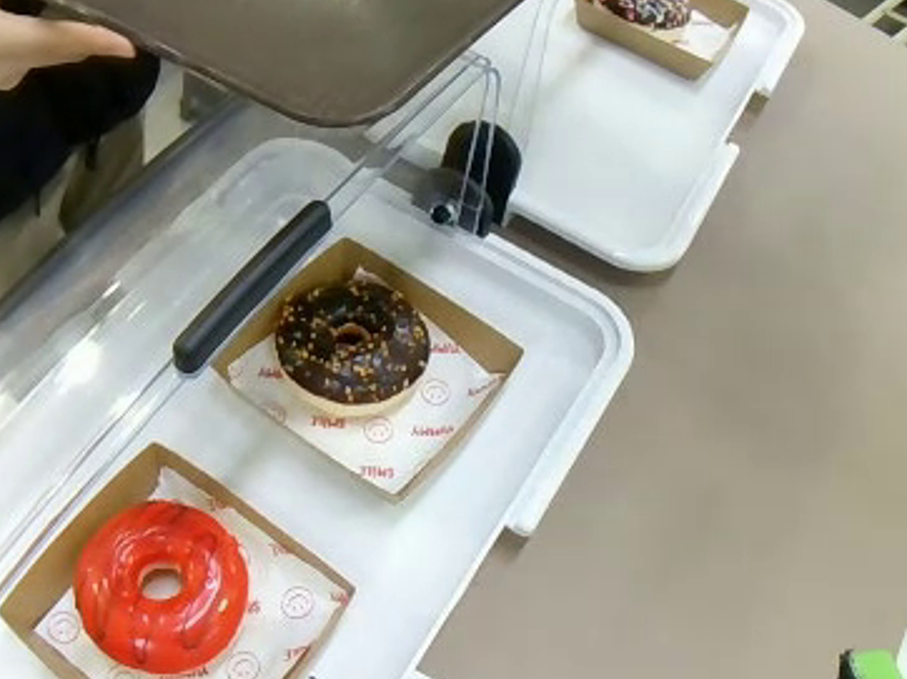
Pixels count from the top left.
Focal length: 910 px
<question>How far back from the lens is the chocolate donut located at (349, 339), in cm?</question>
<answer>About 52.8 centimetres.</answer>
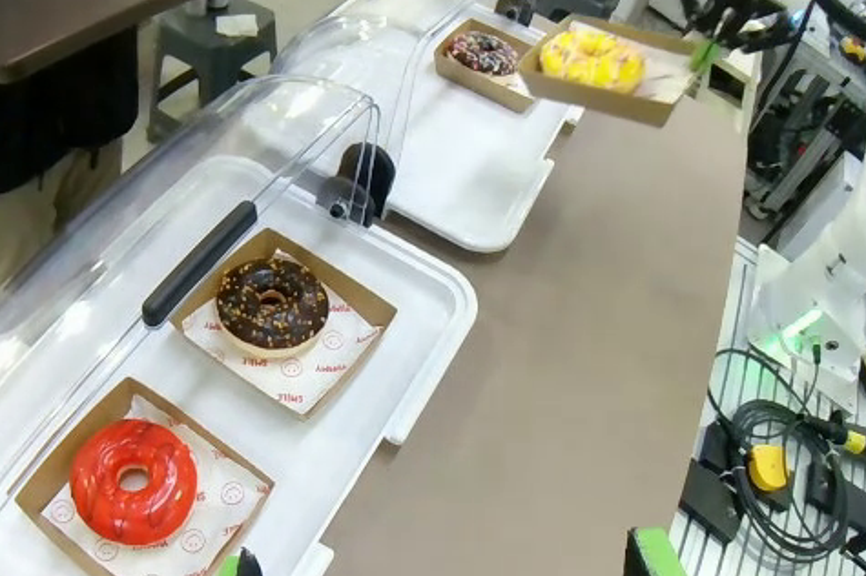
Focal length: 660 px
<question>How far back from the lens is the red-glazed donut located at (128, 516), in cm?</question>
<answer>About 41.8 centimetres.</answer>
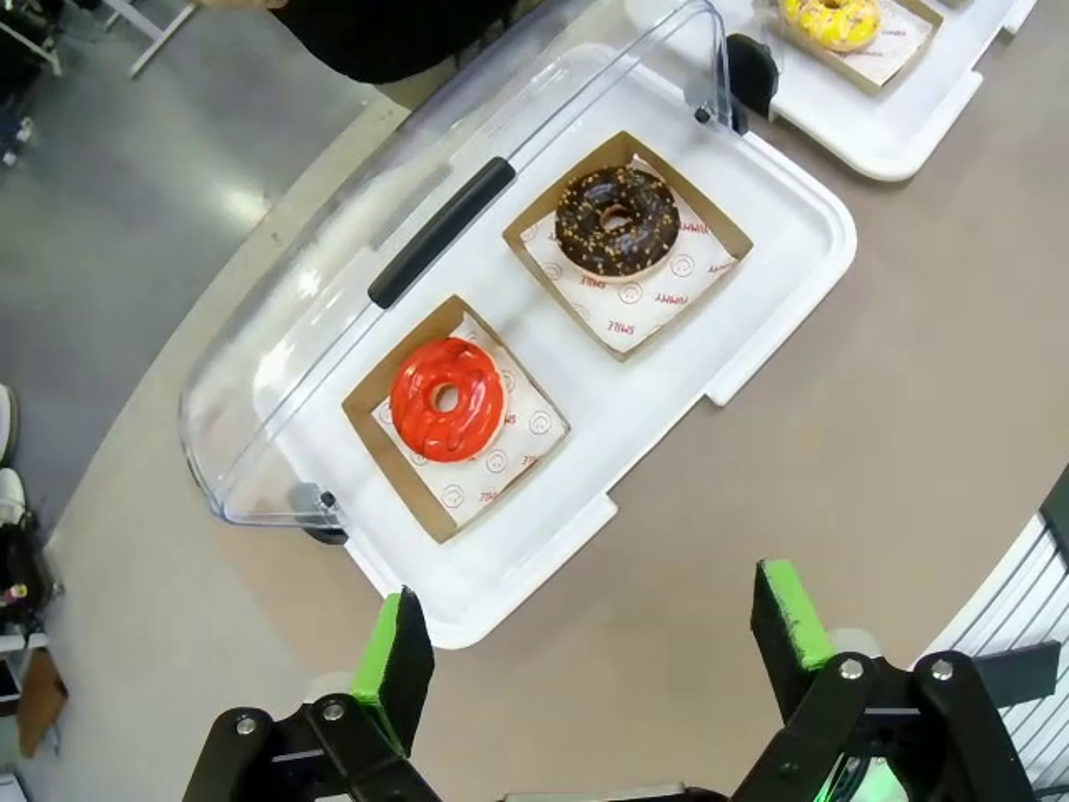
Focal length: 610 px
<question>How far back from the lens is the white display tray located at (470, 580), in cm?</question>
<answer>About 43.5 centimetres.</answer>
